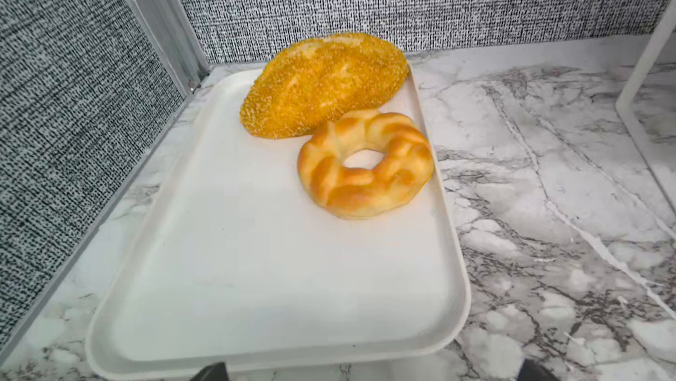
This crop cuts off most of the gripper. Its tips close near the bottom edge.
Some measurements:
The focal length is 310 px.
Looking at the image, how far left or right of the fingertips is the white tray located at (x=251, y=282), in centimeters?
=> left 7.3 cm
Along the tool's pointing axis, how far past the tip is the white tray, in centimeters?
=> 8.8 cm
